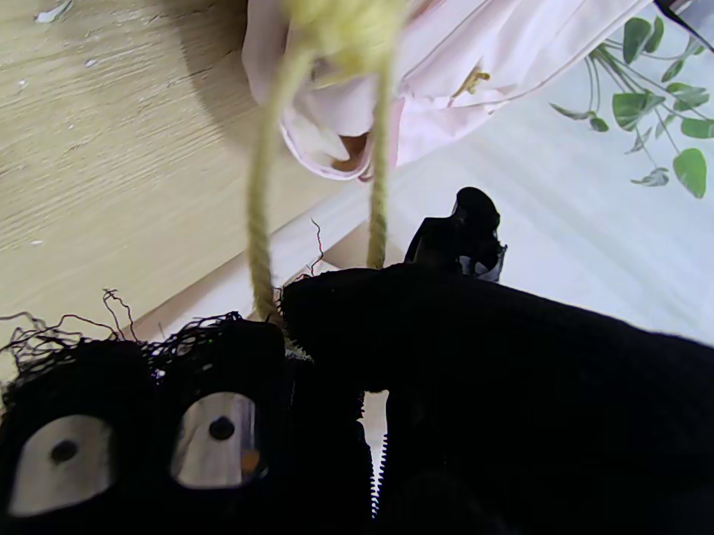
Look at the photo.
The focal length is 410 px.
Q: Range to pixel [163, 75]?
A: around 19.0cm
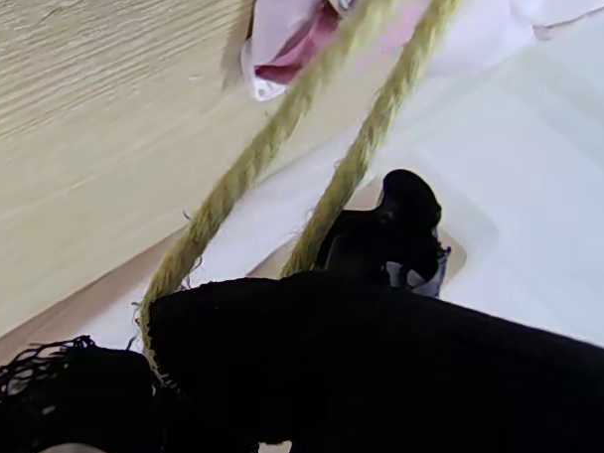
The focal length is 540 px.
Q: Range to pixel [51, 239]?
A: around 31.4cm
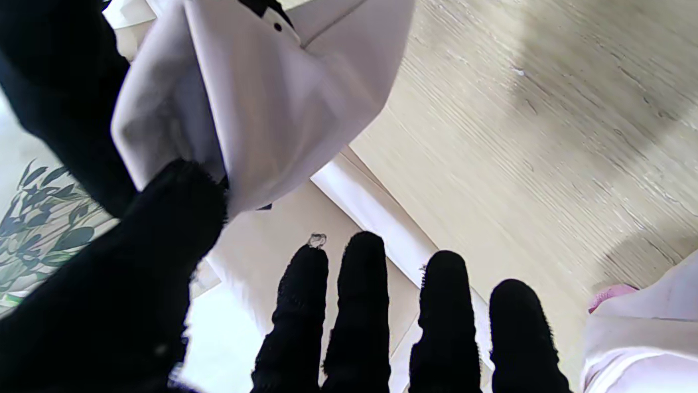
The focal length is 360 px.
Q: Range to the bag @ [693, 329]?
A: around 15.6cm
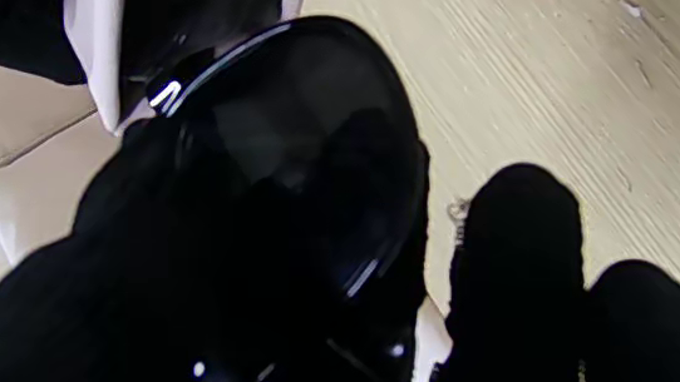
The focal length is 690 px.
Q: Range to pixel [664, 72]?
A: around 29.6cm
